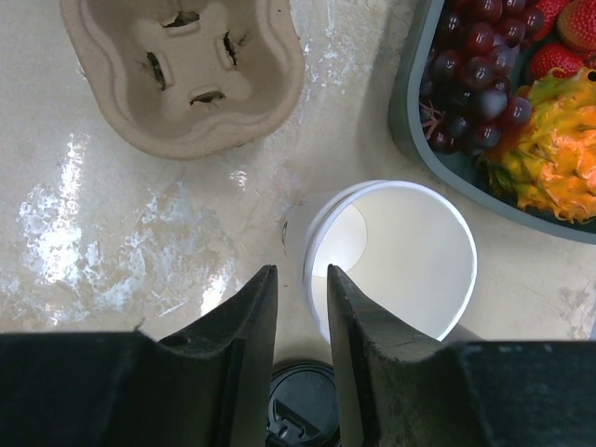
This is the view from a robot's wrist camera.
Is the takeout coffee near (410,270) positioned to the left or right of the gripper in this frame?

right

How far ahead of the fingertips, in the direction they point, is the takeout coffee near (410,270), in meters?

0.034 meters

